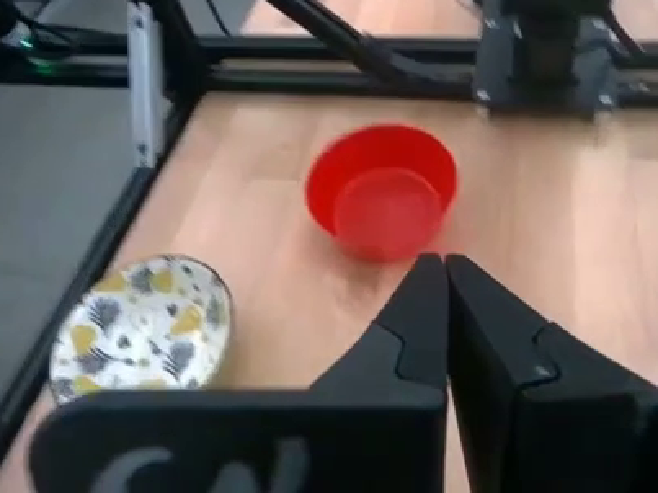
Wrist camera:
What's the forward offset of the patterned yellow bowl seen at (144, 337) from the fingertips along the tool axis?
236 mm
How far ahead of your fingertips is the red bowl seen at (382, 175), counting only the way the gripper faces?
356 mm
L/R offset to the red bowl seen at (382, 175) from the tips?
left: 17 mm
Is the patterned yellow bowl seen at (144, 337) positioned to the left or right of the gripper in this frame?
left
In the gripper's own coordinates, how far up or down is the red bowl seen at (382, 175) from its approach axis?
down: 91 mm
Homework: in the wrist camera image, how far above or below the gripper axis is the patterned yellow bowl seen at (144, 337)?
down: 178 mm
